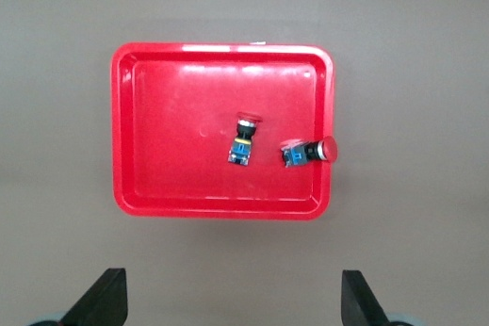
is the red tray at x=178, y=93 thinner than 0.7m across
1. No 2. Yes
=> 2.
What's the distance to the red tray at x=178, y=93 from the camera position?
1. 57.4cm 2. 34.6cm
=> 1.
